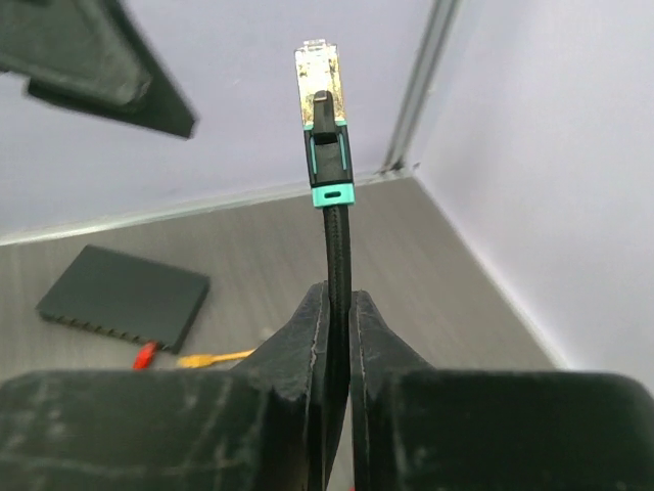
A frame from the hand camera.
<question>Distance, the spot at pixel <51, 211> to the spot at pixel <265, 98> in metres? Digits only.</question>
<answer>0.347</answer>
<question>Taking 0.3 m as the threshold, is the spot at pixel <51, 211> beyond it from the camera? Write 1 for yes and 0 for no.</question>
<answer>1</answer>
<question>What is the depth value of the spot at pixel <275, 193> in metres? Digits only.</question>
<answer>0.711</answer>
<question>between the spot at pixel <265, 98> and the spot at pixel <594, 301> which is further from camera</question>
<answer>spot at pixel <265, 98></answer>
